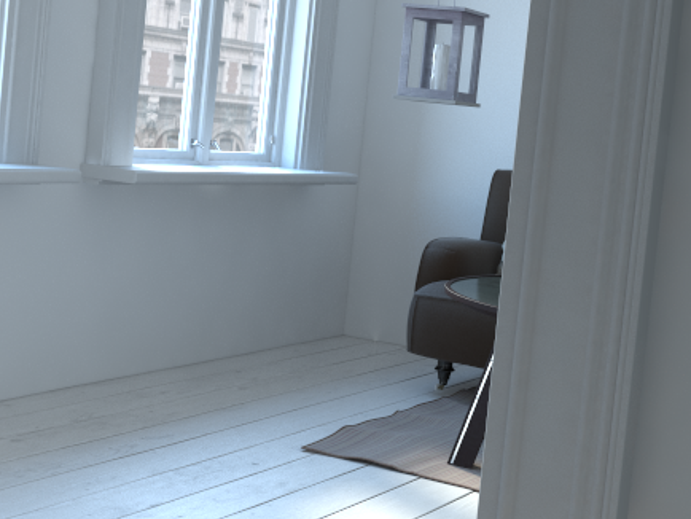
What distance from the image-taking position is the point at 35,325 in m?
4.64

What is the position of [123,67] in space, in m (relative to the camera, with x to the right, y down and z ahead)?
(-0.73, -0.64, 4.73)

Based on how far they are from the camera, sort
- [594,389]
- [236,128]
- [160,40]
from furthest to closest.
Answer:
[236,128]
[160,40]
[594,389]

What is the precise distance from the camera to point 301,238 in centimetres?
599

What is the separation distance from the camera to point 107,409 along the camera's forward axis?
4548 millimetres

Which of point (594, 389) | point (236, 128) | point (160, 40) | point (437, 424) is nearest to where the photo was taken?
point (594, 389)

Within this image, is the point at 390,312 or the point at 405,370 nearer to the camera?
the point at 405,370

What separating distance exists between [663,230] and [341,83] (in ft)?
15.0

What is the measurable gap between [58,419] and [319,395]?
40.3 inches

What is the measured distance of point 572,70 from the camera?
5.21 ft

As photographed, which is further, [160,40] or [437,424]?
[160,40]

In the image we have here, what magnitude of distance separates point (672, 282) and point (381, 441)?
286 cm

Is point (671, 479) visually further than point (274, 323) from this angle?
No

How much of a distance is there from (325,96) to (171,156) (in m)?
0.90

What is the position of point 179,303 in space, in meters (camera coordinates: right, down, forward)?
(-0.61, 0.16, 5.30)

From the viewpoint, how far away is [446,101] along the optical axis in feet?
15.1

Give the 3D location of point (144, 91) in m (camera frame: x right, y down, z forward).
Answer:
(-0.71, -0.60, 5.07)

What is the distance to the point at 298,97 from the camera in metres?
5.75

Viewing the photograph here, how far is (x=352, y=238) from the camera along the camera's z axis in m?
6.37

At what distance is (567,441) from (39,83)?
3115 millimetres

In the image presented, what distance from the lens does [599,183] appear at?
158cm

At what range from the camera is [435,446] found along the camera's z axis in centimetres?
438

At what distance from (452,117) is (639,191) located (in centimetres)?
458
